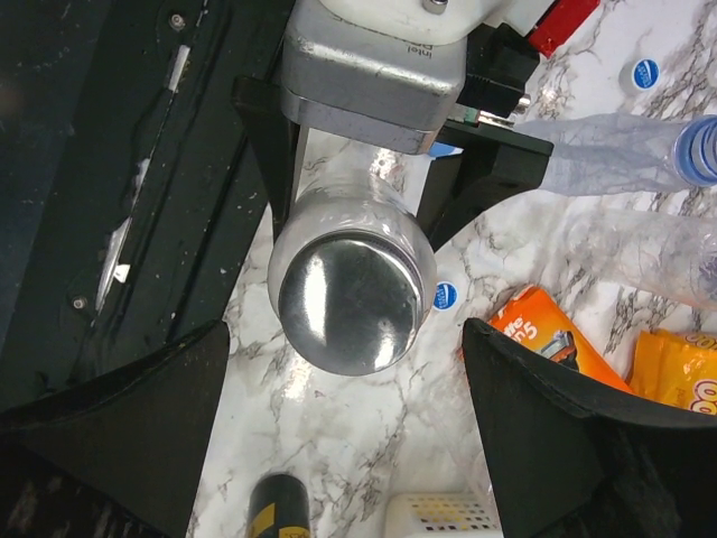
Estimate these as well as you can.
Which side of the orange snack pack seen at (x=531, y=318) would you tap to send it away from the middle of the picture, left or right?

left

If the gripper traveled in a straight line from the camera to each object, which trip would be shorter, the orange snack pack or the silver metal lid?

the silver metal lid

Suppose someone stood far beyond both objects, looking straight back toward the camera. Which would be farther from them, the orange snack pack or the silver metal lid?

the silver metal lid

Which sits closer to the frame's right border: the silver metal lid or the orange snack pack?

the orange snack pack

